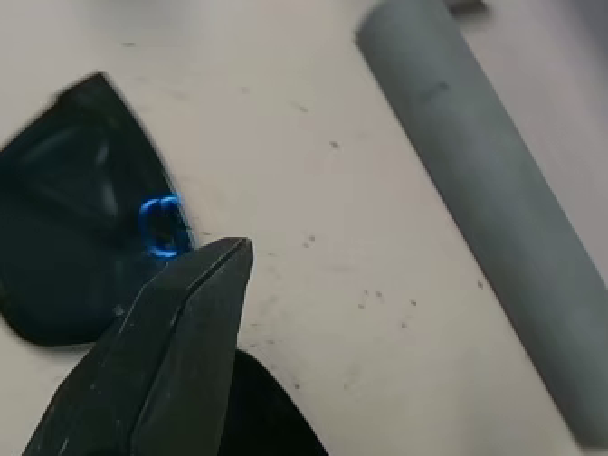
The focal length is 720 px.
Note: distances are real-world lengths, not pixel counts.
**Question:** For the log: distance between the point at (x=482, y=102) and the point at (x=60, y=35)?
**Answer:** 0.124 metres

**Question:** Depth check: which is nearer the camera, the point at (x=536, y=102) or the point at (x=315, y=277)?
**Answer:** The point at (x=315, y=277)

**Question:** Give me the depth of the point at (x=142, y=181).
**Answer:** 0.193 metres

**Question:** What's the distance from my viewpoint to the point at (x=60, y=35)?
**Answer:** 0.205 metres

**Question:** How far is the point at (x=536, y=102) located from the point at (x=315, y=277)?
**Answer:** 0.106 metres

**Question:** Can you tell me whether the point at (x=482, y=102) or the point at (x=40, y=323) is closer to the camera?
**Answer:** The point at (x=40, y=323)

